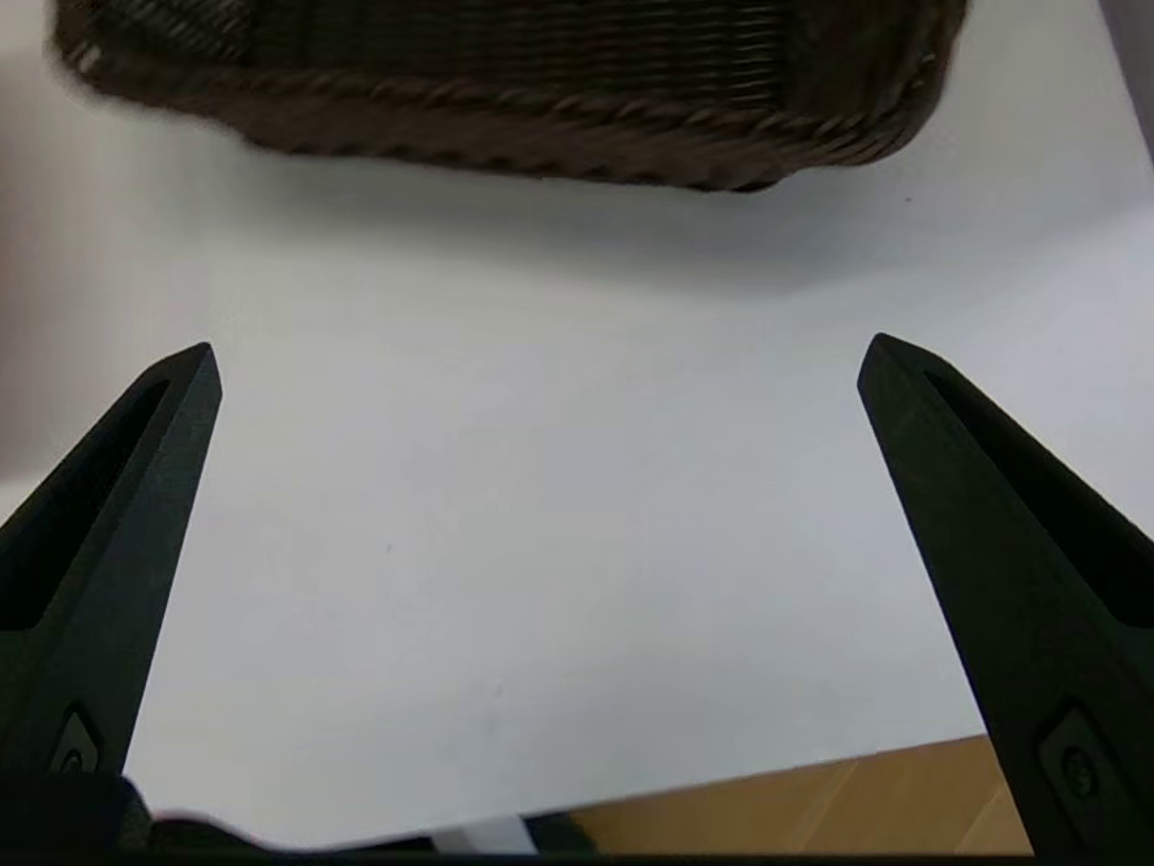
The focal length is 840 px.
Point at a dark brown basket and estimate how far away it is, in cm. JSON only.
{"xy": [664, 55], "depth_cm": 37.7}
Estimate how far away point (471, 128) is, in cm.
30.7
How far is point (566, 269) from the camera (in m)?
0.372
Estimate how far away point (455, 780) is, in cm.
35.0
